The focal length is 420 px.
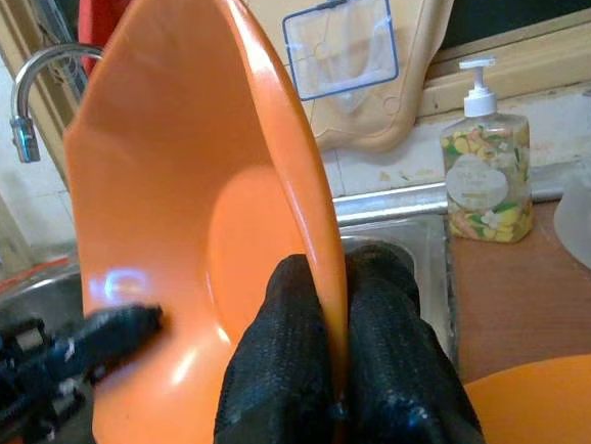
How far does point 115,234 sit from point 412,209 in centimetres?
39.1

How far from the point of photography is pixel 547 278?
0.349 metres

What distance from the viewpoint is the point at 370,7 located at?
1.514 feet

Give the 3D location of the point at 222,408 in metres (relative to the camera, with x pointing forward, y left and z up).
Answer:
(0.061, 0.011, -0.028)

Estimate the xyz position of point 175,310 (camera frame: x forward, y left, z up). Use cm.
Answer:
(22.4, 6.6, -4.9)

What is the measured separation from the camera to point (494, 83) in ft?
1.603

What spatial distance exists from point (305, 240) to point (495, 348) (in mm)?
276

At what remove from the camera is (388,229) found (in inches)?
19.96

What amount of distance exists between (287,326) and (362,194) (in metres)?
0.529

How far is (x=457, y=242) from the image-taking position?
1.455 feet

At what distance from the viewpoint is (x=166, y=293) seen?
226mm

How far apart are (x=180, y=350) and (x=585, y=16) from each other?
1.800 feet

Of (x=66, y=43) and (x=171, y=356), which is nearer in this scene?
(x=171, y=356)

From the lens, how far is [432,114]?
523mm

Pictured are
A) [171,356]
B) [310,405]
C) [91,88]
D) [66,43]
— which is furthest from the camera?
[66,43]

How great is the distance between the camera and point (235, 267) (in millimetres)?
200

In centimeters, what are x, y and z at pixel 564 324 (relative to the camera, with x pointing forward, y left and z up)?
(29.6, -19.4, -7.4)

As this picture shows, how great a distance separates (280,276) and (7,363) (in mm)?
198

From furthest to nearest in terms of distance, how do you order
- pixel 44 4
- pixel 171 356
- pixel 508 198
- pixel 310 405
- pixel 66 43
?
pixel 44 4
pixel 66 43
pixel 508 198
pixel 171 356
pixel 310 405

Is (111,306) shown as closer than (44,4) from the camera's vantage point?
Yes

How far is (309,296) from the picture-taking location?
2.81 inches

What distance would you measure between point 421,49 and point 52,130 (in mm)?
613

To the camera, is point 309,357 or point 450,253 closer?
point 309,357
